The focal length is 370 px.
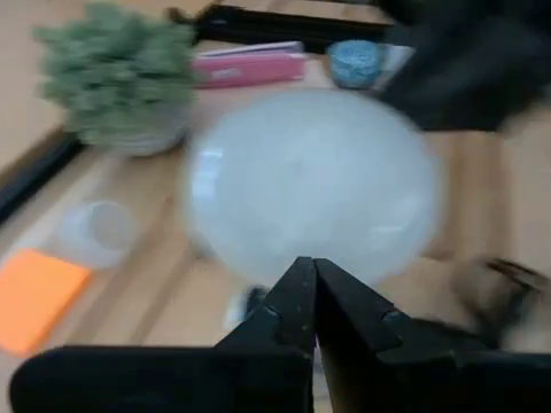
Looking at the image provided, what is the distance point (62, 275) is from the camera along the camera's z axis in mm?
301

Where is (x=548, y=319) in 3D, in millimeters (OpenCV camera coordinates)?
(191, 79, 261)

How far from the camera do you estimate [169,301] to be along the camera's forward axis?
288 mm

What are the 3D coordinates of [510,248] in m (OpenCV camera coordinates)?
(0.189, 0.034, 0.300)

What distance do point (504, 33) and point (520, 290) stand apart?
0.204 m

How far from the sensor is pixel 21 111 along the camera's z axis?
1.617 feet

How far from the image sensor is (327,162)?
136 mm

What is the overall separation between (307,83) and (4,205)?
352 millimetres

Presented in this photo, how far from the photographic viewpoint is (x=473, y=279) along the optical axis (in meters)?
0.284

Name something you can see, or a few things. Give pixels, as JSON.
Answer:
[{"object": "small clear cup", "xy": [95, 230]}]

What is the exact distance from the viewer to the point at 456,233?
31.3 centimetres

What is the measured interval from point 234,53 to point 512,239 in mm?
377

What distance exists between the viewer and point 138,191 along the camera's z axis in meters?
0.370

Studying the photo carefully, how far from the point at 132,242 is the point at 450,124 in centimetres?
26.1

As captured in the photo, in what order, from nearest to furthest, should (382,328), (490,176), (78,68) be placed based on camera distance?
(382,328)
(78,68)
(490,176)

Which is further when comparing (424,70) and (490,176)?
(490,176)

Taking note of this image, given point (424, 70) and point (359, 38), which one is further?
point (359, 38)

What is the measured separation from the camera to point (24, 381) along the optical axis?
34 millimetres
